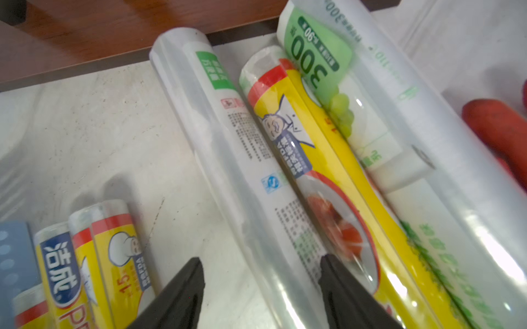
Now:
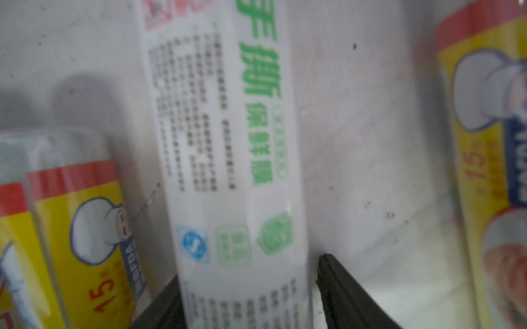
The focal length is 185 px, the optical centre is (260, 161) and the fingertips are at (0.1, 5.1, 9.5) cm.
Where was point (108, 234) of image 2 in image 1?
[126, 251]
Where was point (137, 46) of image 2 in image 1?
[140, 154]
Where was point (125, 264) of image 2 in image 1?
[135, 268]
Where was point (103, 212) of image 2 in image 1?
[123, 239]
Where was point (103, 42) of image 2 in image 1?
[124, 157]
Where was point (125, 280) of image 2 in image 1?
[136, 277]
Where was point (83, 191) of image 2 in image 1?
[114, 229]
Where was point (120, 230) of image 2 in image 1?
[133, 249]
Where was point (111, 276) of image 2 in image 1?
[127, 273]
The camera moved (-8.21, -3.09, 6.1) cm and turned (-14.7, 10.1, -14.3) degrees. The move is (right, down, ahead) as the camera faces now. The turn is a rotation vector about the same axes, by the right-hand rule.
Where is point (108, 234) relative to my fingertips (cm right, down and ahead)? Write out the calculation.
Match in image 1: (126, 251)
Lens distortion: small, but non-square pixels can throw off triangulation
Estimated depth ≈ 8.1 cm
Right of the camera ≈ -6.7 cm
Down from the camera ≈ 3.0 cm
Offset = (right, down, depth) - fingertips = (-6.7, 3.0, 8.1) - (0.1, 5.1, 9.5) = (-6.8, -2.1, -1.4) cm
Between the fingers? no
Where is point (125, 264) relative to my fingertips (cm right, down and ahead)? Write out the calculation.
Match in image 1: (135, 268)
Lens distortion: small
Corrected for the turn = (135, 268) rotated by (14.7, -10.1, 14.3) degrees = (77, 185)
Disparity in y = 185 - 264 = -79 px
Pixels from centre = 185 - 161 = 24 px
Depth = (focal length × move down - pixels from centre × move ahead) / disparity = (185 × (-3.09) - 24 × 6.1) / (-79) = (-571.65 - 146.4) / (-79) = -718.05 / (-79) = 9.1 cm
Right of the camera ≈ -6.7 cm
Down from the camera ≈ 4.7 cm
Offset = (right, down, depth) - fingertips = (-6.7, 4.7, 9.1) - (0.1, 5.1, 9.5) = (-6.8, -0.4, -0.4) cm
Between the fingers? no
